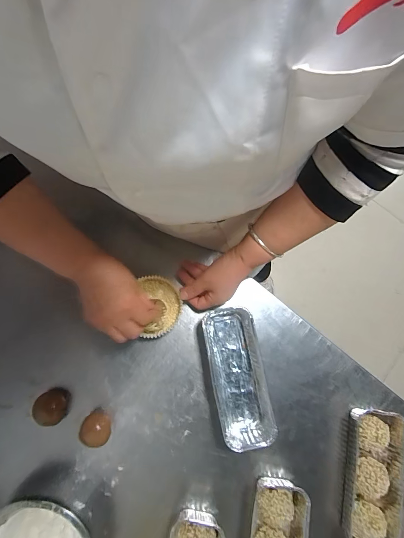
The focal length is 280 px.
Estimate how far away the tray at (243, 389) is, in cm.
44.9
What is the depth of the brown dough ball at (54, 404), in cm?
44.2
